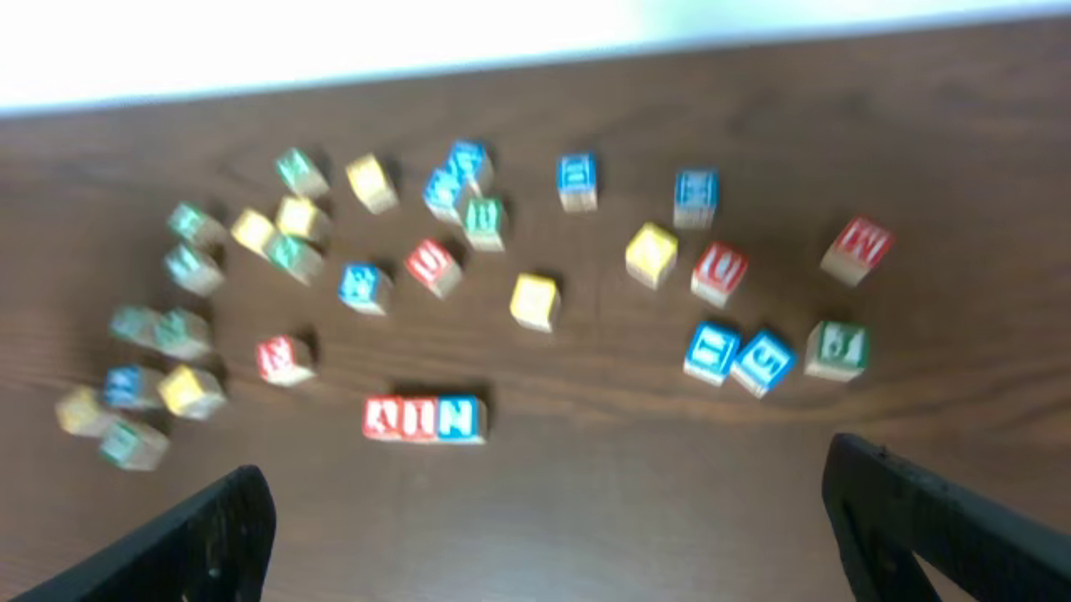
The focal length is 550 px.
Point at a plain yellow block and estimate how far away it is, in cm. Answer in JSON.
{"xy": [255, 228], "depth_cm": 50.1}
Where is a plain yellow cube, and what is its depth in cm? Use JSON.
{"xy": [653, 248], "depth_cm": 41.5}
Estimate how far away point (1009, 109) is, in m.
0.428
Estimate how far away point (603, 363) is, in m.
0.426
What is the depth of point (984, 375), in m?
0.370
